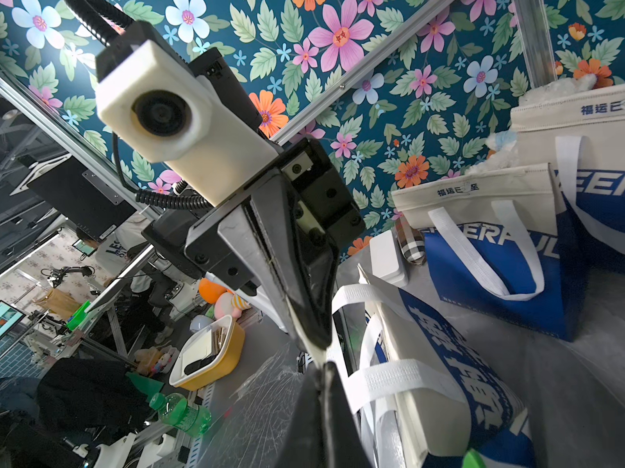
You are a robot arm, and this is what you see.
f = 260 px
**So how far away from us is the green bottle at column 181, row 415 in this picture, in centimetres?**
65.3

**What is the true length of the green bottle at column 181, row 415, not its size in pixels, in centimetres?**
16.0

